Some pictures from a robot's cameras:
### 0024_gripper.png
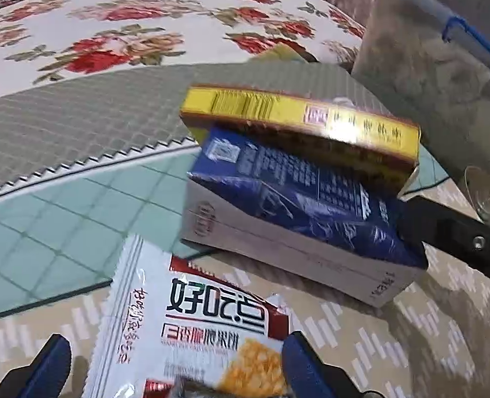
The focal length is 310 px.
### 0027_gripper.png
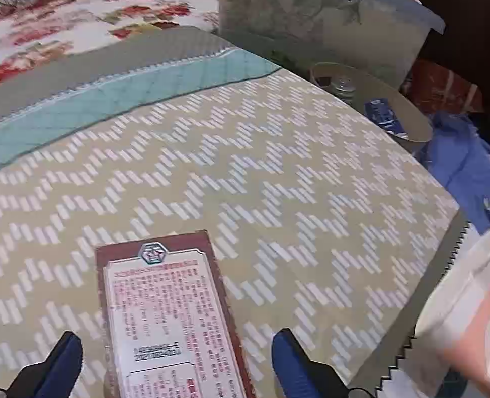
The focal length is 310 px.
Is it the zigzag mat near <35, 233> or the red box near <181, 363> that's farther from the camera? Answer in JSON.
{"answer": "zigzag mat"}
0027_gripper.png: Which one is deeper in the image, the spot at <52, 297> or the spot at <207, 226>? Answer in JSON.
{"answer": "spot at <207, 226>"}
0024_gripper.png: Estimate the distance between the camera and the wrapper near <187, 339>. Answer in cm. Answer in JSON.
{"answer_cm": 10.3}
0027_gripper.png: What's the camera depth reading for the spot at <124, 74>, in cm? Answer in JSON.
{"answer_cm": 33.4}
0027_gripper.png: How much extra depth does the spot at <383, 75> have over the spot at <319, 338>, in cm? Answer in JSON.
{"answer_cm": 36.4}
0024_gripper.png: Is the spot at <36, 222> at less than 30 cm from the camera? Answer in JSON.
{"answer": true}
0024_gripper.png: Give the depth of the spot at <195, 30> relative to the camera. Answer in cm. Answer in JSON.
{"answer_cm": 56.0}
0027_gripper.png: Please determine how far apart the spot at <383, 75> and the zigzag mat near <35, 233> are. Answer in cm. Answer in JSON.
{"answer_cm": 60.2}
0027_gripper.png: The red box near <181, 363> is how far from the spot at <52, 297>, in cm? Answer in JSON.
{"answer_cm": 7.9}
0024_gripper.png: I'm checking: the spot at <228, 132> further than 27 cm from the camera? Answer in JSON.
{"answer": false}
